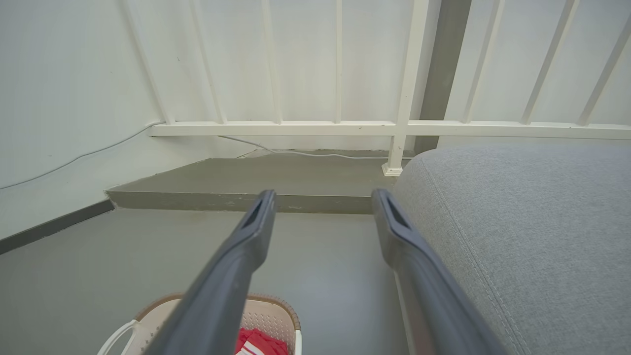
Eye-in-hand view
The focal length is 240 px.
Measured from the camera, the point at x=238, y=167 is 93.9 centimetres away.
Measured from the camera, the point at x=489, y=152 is 41.1 centimetres away.
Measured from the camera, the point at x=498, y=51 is 68.8 centimetres away.
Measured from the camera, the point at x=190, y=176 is 89.7 centimetres away.
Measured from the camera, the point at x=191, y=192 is 80.4 centimetres away.
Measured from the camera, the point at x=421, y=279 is 6.7 centimetres away.
